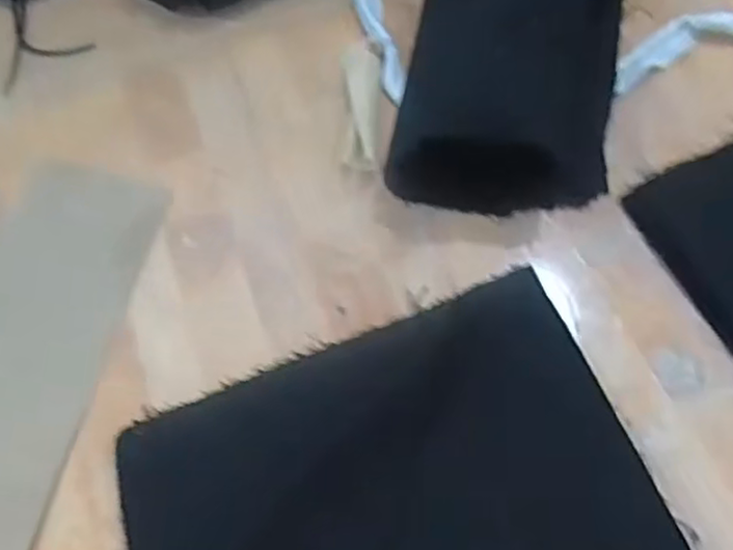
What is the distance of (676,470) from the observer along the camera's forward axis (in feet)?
1.554

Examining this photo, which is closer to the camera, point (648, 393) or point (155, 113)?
point (648, 393)

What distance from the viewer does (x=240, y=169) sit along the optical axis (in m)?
0.629

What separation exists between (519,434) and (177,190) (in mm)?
347

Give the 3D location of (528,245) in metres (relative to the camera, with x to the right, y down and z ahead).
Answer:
(0.130, -0.024, 0.575)

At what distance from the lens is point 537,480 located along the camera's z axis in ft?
1.561

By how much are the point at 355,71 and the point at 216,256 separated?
0.224 m

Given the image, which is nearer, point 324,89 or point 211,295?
point 211,295

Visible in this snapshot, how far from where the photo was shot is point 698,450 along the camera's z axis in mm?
481

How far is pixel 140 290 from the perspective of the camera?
57.0 centimetres

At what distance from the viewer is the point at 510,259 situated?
569mm

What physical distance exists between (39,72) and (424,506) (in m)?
0.569

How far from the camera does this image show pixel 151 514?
0.463 m

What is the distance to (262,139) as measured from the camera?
0.645m

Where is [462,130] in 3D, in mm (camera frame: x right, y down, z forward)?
(71, -107, 528)

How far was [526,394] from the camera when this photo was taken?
1.633 ft

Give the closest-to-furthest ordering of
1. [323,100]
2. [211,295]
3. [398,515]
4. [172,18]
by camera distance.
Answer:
[398,515] → [211,295] → [323,100] → [172,18]

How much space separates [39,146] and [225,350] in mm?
281

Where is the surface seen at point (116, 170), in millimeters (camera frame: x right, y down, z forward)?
(-220, -92, 633)

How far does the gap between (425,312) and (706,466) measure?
215 millimetres

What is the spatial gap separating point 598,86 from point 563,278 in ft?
0.607

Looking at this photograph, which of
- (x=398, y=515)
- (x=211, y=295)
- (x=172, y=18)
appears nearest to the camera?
(x=398, y=515)
